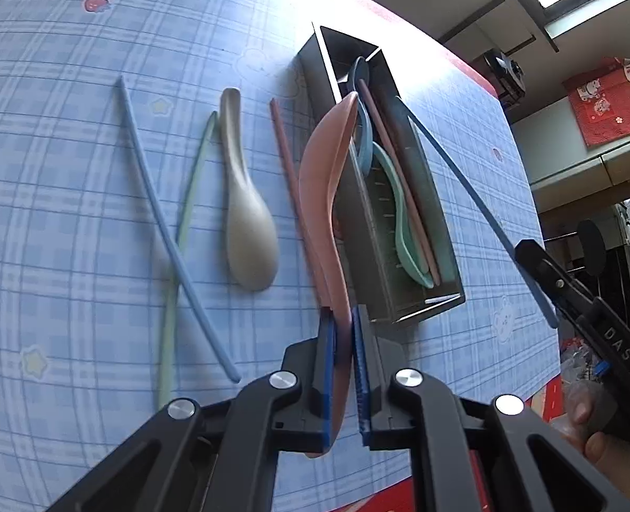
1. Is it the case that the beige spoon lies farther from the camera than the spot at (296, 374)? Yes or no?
yes
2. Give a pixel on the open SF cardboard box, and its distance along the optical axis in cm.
This image doesn't seem to have an open SF cardboard box in it.
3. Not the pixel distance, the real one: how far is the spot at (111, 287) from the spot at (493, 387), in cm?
Somewhere around 40.2 centimeters.
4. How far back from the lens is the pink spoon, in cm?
The camera is 10.8 centimeters from the pink spoon.
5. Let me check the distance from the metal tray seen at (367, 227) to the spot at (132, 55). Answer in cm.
Around 23.3 centimeters.
